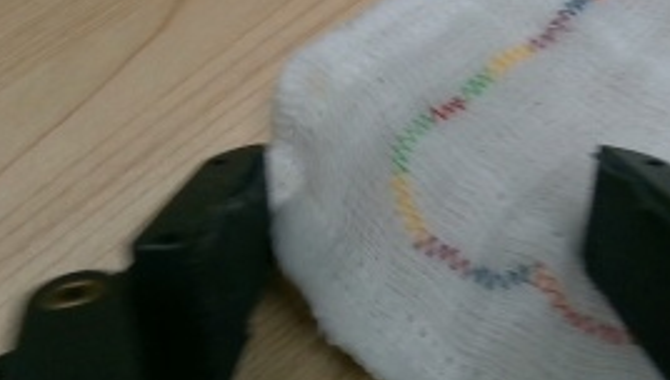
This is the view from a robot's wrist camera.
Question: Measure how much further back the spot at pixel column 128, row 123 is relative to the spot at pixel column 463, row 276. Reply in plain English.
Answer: My estimate is 0.030 m.

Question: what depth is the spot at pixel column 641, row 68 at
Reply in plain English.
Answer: Somewhere near 0.121 m.

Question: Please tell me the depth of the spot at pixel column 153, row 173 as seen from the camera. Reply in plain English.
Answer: Looks like 0.117 m.

